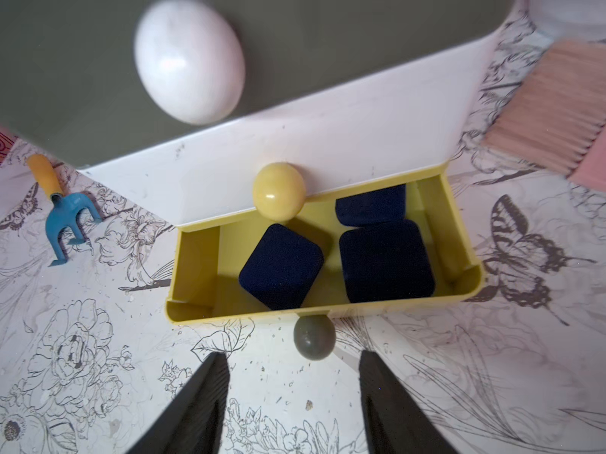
Q: How far is the pulled-out yellow drawer located at (195, 267) away from point (195, 411)? [inches]
A: 6.1 in
Q: Need depth of the pulled-out yellow drawer located at (195, 267) from the camera. [inches]
A: 8.3 in
Q: Which is nearest the camera out of point (334, 90) and point (369, 137)?
A: point (334, 90)
Q: Point (211, 139) vs point (167, 109), which is nearer the lens?
A: point (167, 109)
Q: How far does point (195, 411) lie from the point of view of this shot? [inches]
A: 2.7 in
Q: How far does point (85, 247) lie from the point of view of this shot? [inches]
A: 12.1 in
Q: distance from point (167, 109) to point (334, 90)? [inches]
A: 2.3 in
